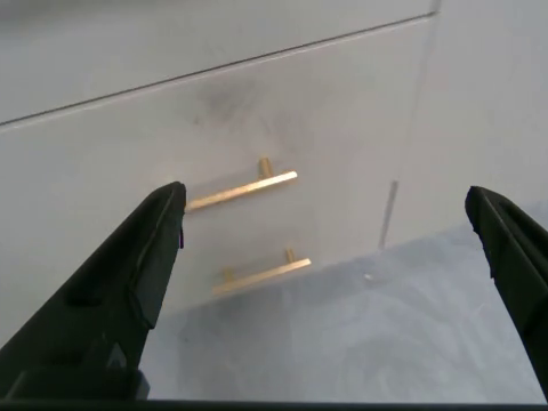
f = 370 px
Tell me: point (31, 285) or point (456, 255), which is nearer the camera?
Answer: Point (31, 285).
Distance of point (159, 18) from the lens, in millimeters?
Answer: 267 millimetres.
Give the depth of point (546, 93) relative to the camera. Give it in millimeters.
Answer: 472 millimetres.
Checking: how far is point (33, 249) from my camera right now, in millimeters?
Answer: 429 millimetres.
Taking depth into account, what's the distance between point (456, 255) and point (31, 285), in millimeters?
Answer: 720 millimetres.
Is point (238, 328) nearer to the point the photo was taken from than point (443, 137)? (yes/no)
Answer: No.
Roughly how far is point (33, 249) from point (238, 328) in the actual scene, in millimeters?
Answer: 415 millimetres.
